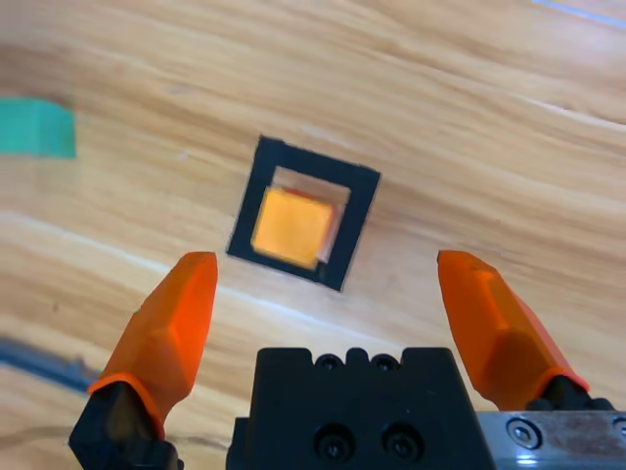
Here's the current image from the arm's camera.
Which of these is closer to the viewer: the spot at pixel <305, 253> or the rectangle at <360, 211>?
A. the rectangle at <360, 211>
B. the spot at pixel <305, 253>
B.
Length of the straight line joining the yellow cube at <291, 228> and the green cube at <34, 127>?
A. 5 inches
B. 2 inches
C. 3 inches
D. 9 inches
D.
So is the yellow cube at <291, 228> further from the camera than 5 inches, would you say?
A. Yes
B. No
A.
